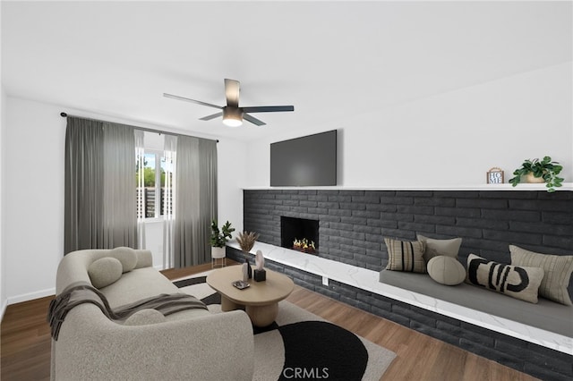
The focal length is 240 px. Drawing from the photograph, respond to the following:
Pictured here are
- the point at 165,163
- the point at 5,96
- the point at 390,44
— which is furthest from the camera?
the point at 165,163

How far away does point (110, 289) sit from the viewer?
2.22 meters

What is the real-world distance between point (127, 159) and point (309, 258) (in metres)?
3.18

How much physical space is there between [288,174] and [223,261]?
2.05 meters

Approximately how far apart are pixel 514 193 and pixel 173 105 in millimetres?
3868

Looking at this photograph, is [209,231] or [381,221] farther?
[209,231]

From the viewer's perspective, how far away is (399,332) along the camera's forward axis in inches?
91.5

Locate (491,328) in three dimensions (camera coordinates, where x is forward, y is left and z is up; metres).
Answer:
(1.90, -1.64, -1.10)

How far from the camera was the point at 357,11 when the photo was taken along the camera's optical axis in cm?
145

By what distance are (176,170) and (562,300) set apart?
4.83 metres

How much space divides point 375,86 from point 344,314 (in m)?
2.49

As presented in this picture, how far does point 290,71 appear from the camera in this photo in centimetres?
219

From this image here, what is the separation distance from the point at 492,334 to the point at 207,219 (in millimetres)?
4129

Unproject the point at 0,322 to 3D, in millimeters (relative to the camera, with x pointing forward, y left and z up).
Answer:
(2443, 2933, -1354)

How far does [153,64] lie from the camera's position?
2.07 m

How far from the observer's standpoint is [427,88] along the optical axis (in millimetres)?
2525

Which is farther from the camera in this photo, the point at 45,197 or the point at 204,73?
the point at 45,197

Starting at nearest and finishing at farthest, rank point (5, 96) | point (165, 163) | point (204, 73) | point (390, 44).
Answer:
point (390, 44) < point (204, 73) < point (5, 96) < point (165, 163)

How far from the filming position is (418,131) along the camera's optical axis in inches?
112

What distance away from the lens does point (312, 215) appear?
3986 mm

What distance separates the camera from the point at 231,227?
495 centimetres

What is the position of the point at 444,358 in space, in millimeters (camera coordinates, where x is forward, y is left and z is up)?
(1978, -1311, -1393)

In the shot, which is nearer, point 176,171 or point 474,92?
point 474,92
